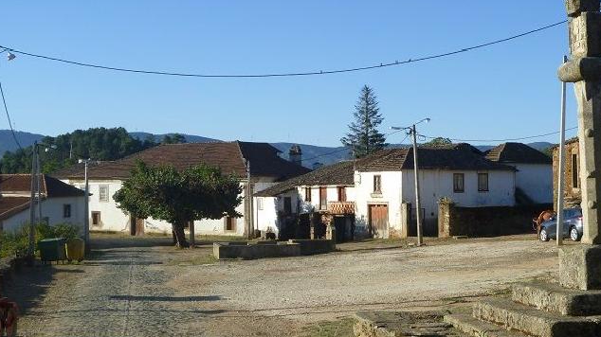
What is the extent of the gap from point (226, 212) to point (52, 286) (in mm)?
25935

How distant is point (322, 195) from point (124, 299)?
3699cm

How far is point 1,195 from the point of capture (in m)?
62.1

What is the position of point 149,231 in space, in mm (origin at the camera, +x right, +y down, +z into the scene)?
(-12965, 5410, 67516)

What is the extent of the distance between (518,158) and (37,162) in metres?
36.0

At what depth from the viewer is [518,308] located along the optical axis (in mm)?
9034

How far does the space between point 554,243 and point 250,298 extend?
58.2 feet

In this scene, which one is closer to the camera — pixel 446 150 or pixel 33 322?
pixel 33 322

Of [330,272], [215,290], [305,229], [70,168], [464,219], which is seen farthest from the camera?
[70,168]

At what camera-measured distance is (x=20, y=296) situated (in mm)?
20559

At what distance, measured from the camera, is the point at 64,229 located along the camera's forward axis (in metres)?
41.9

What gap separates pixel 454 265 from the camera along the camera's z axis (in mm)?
26488

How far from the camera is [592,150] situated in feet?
30.3

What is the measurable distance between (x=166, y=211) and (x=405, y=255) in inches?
767

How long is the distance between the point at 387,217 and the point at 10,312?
39.3m

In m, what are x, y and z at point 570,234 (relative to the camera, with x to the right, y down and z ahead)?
(11.61, 2.84, 33.64)

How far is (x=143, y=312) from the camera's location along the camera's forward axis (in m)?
17.2

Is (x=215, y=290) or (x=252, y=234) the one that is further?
(x=252, y=234)

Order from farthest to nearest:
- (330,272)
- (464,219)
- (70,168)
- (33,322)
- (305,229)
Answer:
1. (70,168)
2. (305,229)
3. (464,219)
4. (330,272)
5. (33,322)

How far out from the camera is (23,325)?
15.1m

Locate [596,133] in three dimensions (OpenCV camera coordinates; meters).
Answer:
(3.49, -0.41, 9.20)

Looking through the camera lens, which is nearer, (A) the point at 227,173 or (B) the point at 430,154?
(B) the point at 430,154

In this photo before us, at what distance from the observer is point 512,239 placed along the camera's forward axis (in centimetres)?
3899
